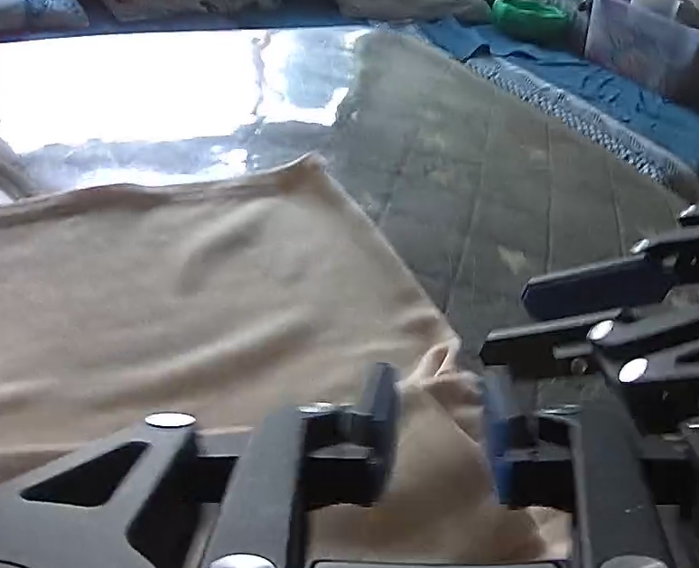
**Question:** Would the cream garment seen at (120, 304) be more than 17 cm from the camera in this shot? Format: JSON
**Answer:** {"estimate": true}

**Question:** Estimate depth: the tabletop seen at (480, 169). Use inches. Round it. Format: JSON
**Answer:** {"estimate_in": 19}

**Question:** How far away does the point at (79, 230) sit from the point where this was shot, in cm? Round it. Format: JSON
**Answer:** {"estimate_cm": 34}

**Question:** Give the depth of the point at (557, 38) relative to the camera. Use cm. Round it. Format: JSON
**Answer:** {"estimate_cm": 210}

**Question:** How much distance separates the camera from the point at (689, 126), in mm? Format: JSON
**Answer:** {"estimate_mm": 1655}

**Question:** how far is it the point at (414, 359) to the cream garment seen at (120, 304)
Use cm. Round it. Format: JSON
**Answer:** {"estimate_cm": 14}

